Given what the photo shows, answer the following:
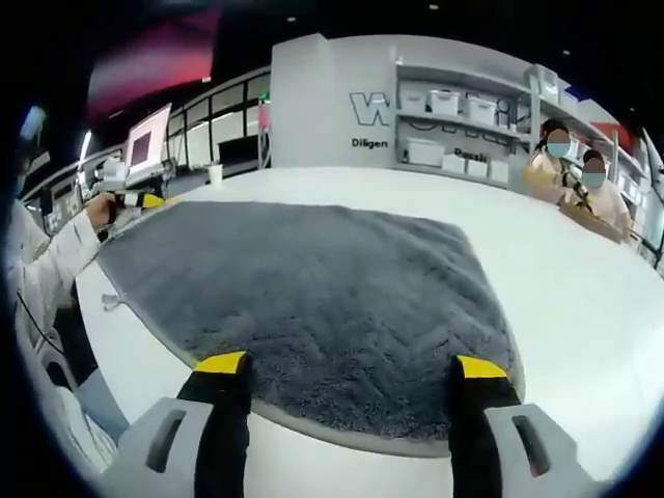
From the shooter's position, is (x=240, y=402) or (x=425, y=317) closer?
(x=240, y=402)

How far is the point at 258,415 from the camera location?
0.084 meters

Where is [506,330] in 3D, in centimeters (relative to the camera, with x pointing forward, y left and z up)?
(12.6, -12.3, -5.5)

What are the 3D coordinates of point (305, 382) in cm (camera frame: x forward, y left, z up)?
(10.4, 2.1, -6.7)

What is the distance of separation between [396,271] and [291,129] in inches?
122.91

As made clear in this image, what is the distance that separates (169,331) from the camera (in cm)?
12.3

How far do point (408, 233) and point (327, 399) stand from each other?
229 millimetres

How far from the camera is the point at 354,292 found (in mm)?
175

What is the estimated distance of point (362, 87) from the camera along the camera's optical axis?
214.0 centimetres

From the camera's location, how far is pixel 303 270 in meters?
0.203

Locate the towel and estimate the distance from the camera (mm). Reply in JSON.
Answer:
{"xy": [312, 289], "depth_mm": 178}

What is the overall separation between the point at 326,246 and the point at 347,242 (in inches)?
1.02

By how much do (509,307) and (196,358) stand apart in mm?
247

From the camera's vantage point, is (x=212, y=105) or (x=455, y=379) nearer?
(x=455, y=379)

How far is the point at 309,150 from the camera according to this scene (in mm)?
2731

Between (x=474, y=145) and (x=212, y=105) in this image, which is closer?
(x=474, y=145)

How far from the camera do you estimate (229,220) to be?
338 mm

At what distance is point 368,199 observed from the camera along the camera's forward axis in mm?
450
